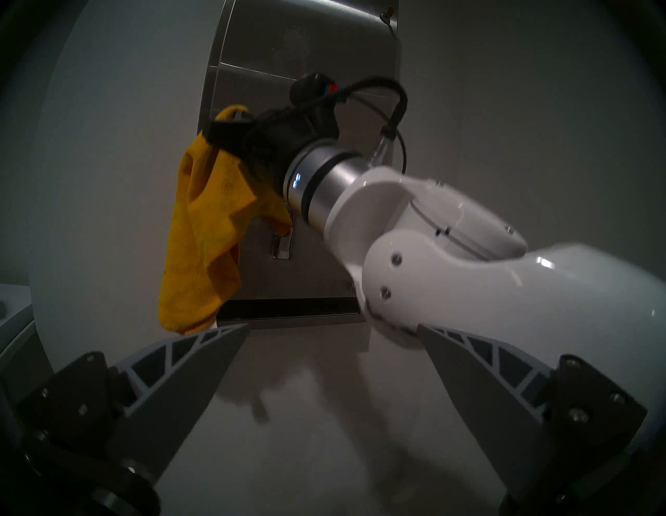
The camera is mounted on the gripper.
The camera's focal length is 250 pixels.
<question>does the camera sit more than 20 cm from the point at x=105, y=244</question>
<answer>yes</answer>
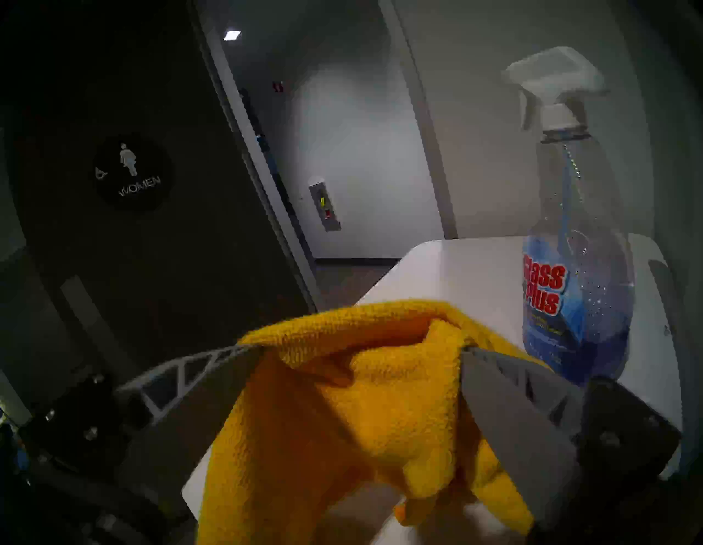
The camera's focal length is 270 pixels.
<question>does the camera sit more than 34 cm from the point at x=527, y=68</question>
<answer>no</answer>
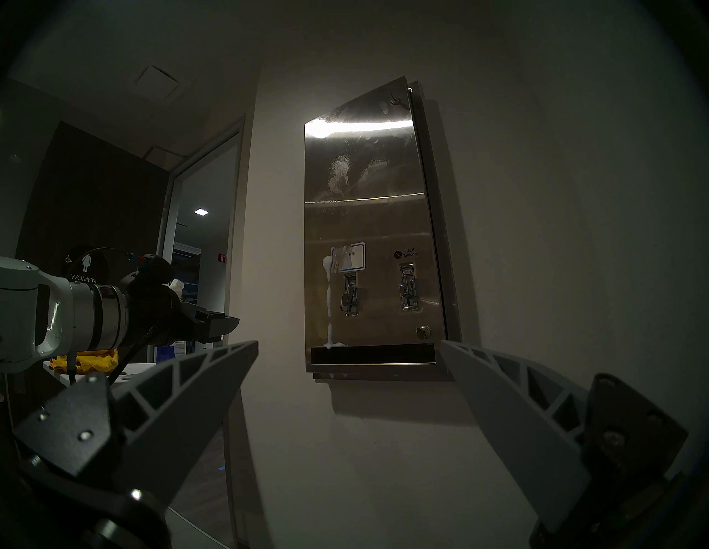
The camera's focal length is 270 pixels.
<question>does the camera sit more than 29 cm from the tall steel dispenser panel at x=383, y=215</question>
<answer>yes</answer>
